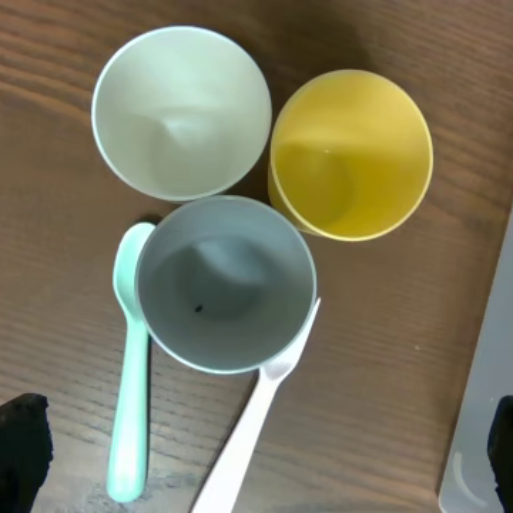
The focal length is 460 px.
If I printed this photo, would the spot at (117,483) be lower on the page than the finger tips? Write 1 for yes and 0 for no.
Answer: 1
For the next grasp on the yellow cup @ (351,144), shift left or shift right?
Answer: right
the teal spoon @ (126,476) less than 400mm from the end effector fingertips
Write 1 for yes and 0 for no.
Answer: 1
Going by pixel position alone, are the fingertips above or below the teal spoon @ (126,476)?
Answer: above
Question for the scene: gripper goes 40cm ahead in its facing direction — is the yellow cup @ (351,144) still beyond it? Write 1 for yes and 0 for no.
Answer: 0
